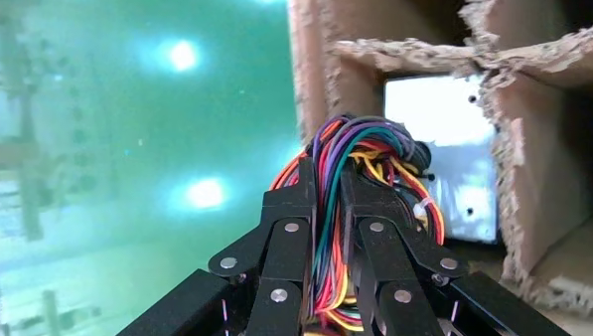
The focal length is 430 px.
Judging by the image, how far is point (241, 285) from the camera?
10.3 centimetres

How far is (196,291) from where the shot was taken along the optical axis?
0.096 metres

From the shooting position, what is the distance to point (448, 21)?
321mm

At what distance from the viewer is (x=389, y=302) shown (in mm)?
91

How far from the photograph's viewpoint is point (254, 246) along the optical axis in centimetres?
11.5

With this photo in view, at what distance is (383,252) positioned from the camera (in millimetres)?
110
